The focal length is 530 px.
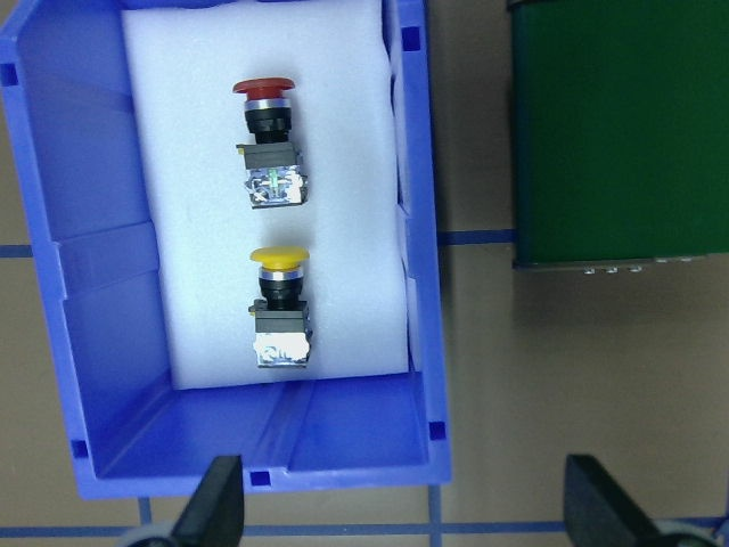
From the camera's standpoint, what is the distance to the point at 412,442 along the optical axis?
0.971 ft

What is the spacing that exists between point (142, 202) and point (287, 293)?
0.383 feet

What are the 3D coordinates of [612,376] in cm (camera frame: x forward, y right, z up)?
(41.0, 19.0, -7.8)

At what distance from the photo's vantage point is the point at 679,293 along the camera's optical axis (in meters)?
0.398

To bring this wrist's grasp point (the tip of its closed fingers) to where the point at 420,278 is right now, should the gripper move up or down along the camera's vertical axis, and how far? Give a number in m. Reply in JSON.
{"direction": "up", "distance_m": 0.056}

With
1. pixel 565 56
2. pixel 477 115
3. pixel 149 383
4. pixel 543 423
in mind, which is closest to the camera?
pixel 565 56

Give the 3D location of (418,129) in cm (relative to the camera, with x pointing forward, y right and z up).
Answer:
(24.7, 2.4, 6.8)

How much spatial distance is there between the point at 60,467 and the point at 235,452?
22.6 cm

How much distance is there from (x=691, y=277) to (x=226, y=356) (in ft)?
1.147

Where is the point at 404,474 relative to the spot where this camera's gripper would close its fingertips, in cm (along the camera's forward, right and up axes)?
(11.5, 0.7, -4.6)

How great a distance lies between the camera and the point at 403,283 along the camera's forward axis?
1.195ft

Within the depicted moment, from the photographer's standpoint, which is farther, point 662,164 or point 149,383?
point 149,383

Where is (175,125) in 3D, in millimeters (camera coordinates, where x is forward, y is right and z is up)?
(352, -128, 100)

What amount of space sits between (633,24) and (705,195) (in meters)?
0.110

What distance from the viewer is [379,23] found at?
1.102ft

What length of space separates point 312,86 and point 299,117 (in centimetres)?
2.2

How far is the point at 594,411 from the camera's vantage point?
0.416 metres

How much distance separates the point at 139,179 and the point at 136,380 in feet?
0.432

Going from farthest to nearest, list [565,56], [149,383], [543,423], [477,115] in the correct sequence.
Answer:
1. [543,423]
2. [477,115]
3. [149,383]
4. [565,56]

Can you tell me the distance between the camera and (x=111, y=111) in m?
0.325

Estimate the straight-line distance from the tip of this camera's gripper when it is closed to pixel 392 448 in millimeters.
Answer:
137

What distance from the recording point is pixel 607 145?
31.4cm

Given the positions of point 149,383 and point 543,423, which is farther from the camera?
point 543,423

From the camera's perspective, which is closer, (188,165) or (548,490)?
(188,165)

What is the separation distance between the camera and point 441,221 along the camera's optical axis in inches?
15.28

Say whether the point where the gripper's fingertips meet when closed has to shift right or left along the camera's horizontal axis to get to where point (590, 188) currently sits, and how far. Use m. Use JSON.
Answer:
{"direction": "right", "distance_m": 0.122}

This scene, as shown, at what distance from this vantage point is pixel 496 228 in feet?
1.278
